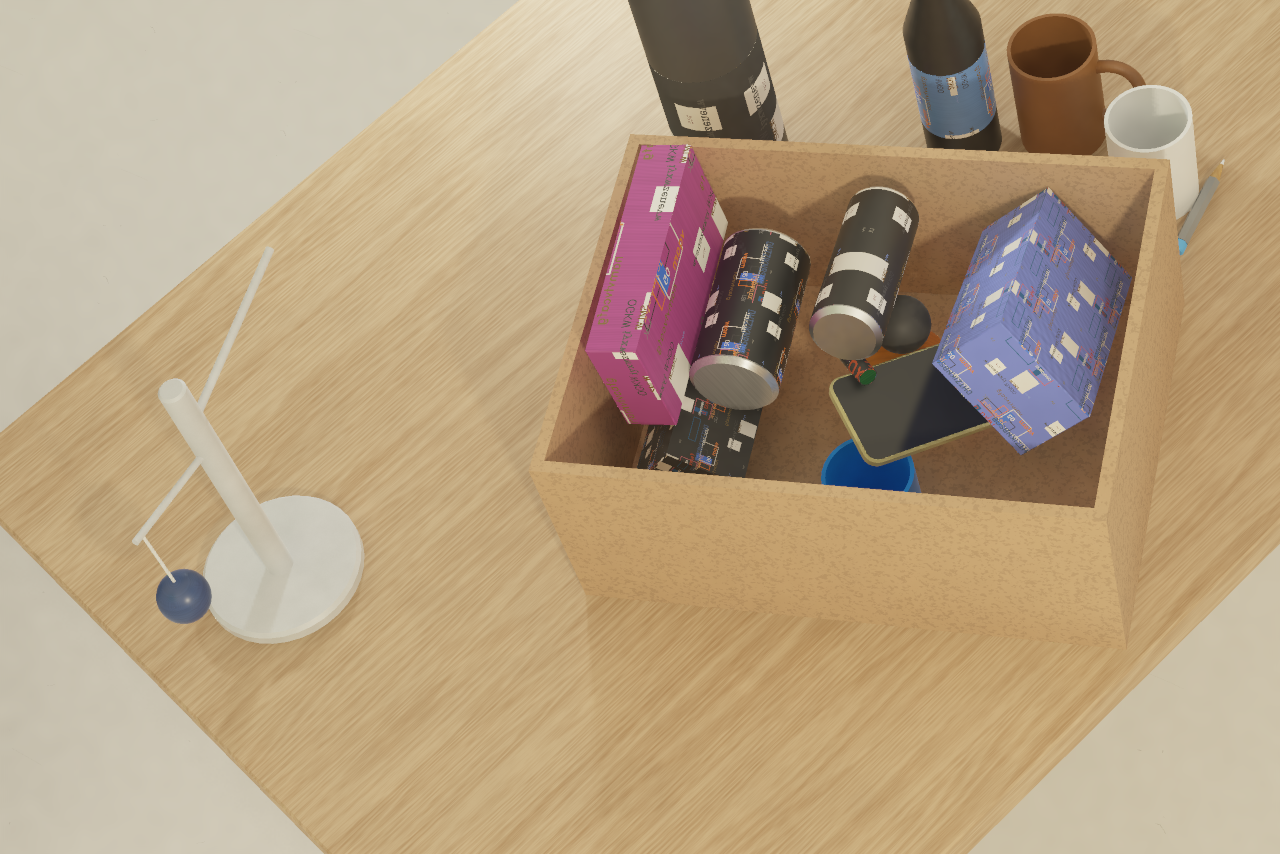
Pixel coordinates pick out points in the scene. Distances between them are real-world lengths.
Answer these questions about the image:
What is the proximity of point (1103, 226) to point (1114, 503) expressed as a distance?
10.82 inches

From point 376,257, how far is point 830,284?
48.8 cm

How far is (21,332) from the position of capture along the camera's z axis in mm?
3439

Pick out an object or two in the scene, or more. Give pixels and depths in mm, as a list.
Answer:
- can (750, 319): 1995 mm
- ball (907, 326): 2003 mm

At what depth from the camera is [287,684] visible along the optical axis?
82.03 inches

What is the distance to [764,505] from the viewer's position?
6.222 feet

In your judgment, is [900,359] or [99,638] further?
[99,638]

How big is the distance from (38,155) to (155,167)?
0.172 meters

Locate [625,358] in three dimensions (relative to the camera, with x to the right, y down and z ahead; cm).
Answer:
(-1.0, -4.7, 192.7)

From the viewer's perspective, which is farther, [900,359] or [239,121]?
[239,121]

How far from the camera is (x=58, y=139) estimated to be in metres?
3.612

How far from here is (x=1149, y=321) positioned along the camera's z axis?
1.927 m

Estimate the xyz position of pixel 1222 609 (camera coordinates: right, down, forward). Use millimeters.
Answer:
(597, 187, 2862)

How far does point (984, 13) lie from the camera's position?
2.302 meters

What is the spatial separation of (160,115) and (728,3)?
65.84 inches

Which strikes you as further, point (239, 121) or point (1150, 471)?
point (239, 121)

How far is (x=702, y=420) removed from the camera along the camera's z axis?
2022 mm

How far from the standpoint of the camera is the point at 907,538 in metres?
1.888
